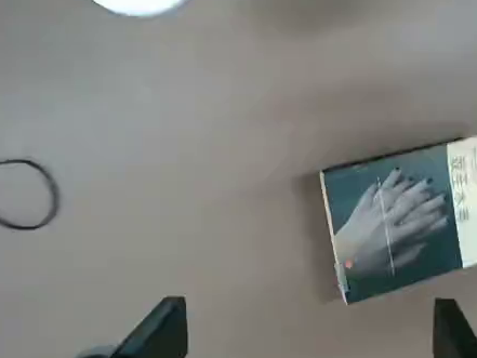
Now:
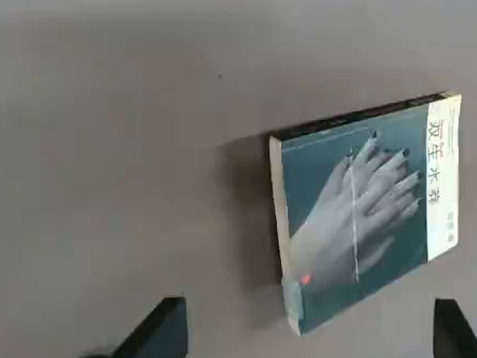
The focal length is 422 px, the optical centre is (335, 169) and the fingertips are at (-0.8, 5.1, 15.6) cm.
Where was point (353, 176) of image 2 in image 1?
[382, 196]
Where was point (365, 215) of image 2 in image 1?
[395, 225]
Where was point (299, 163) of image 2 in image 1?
[338, 187]
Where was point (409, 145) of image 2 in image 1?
[432, 175]
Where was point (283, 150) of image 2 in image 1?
[326, 178]
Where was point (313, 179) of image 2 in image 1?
[350, 197]
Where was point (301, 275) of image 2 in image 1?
[344, 261]
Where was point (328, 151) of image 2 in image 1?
[362, 179]
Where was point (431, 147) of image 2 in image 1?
[454, 177]
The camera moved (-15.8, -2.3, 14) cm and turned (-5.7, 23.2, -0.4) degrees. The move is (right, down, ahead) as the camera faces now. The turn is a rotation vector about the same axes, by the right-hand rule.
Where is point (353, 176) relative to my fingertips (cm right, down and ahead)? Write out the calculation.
Same point in image 1: (382, 196)
Lens distortion: small
Without the rotation = (382, 196) rotated by (5.7, -23.2, 0.4) degrees = (207, 153)
Disparity in x = 207 − 353 = -146 px
Pixels from centre = 207 − 335 = -128 px
Depth = (focal length × move right − pixels from centre × move ahead) / disparity = (422 × (-15.8) − (-128) × 14) / (-146) = (-6667.6 − (-1792)) / (-146) = -4875.6 / (-146) = 33.4 cm
Right of the camera = (x − centre x) × depth / focal length = (353 − 335) × 33.4 / 422 = 1.4 cm
Down from the camera = (y − centre y) × depth / focal length = (176 − 169) × 33.4 / 422 = 0.6 cm
Offset = (right, down, depth) − fingertips = (1.4, 0.6, 33.4) − (-0.8, 5.1, 15.6) = (2.2, -4.5, 17.8) cm
Would the fingertips close on that exact spot? no
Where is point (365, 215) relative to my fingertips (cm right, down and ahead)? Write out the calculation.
Same point in image 1: (395, 225)
Lens distortion: small
Without the rotation = (395, 225) rotated by (5.7, -23.2, 0.4) degrees = (221, 183)
Disparity in x = 221 − 365 = -144 px
Pixels from centre = 221 − 335 = -114 px
Depth = (focal length × move right − pixels from centre × move ahead) / disparity = (422 × (-15.8) − (-114) × 14) / (-144) = (-6667.6 − (-1596)) / (-144) = -5071.6 / (-144) = 35.2 cm
Right of the camera = (x − centre x) × depth / focal length = (365 − 335) × 35.2 / 422 = 2.5 cm
Down from the camera = (y − centre y) × depth / focal length = (215 − 169) × 35.2 / 422 = 3.8 cm
Offset = (right, down, depth) − fingertips = (2.5, 3.8, 35.2) − (-0.8, 5.1, 15.6) = (3.3, -1.3, 19.6) cm
Would the fingertips close on that exact spot? no
